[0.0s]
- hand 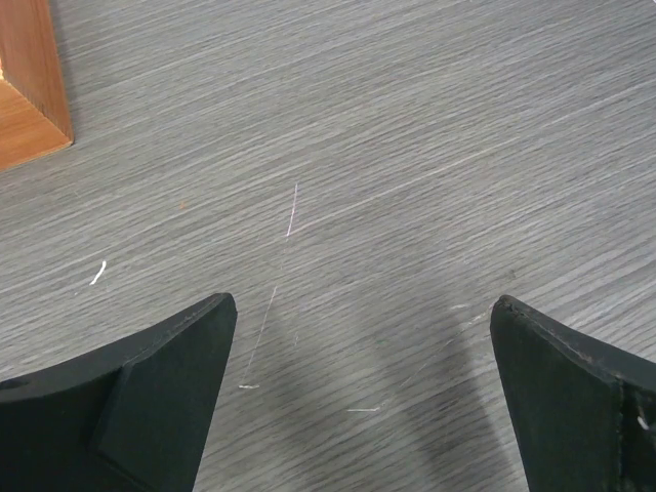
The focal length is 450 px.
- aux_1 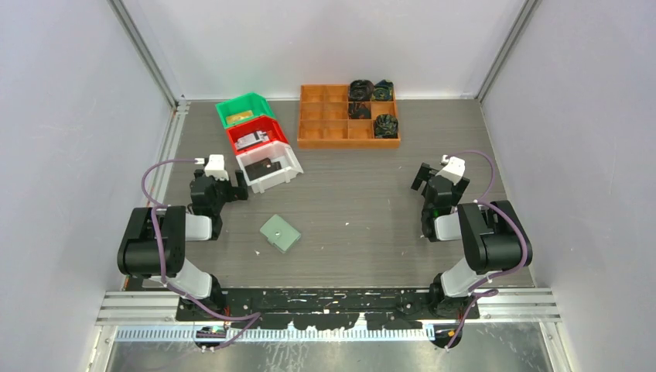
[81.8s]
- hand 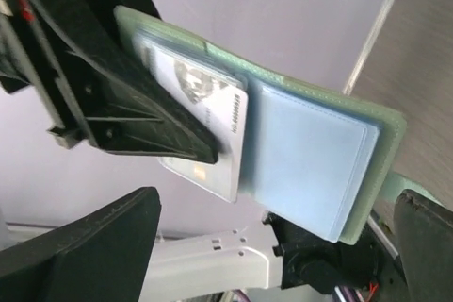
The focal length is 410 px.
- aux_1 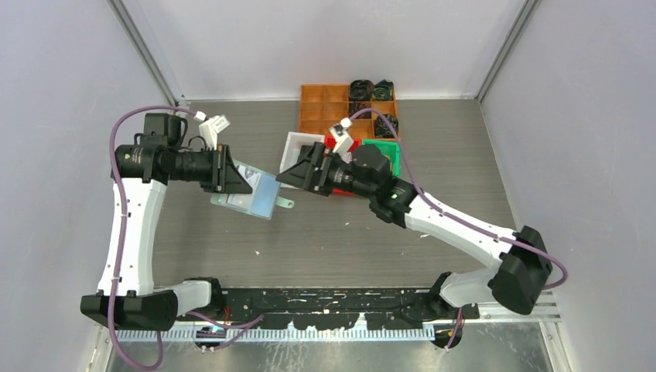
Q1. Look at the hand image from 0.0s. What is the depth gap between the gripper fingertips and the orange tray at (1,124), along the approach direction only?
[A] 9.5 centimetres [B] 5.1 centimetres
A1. [A] 9.5 centimetres

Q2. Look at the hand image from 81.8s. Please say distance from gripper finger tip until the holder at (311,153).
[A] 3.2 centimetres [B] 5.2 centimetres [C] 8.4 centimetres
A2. [B] 5.2 centimetres

